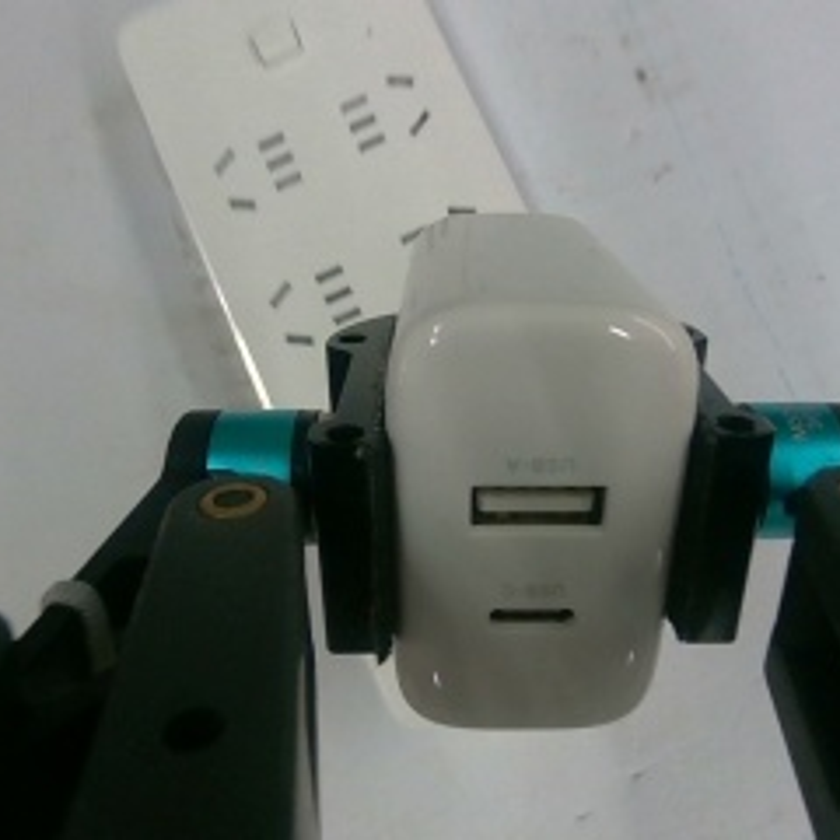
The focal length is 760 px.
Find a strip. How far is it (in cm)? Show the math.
Pixel: (316, 194)
Endpoints: (186, 228), (477, 107)
Size in the image = √((477 − 186)² + (228 − 107)²) = 315 px
True size ≈ 8.6 cm
Distance from the camera = focal length × true size / size in the image = 760 × 8.6 / 315 = 20.7 cm
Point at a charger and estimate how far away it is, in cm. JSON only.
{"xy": [530, 509], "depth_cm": 8.7}
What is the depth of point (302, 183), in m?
0.208
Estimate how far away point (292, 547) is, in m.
0.070
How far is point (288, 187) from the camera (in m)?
0.208
